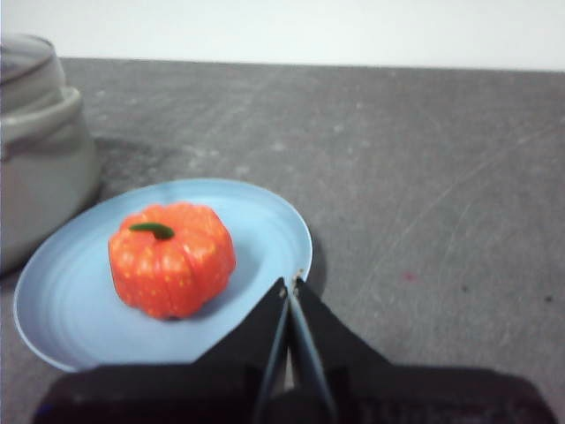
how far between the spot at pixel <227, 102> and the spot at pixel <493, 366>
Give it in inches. 19.4 in
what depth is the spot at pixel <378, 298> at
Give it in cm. 27.4 cm
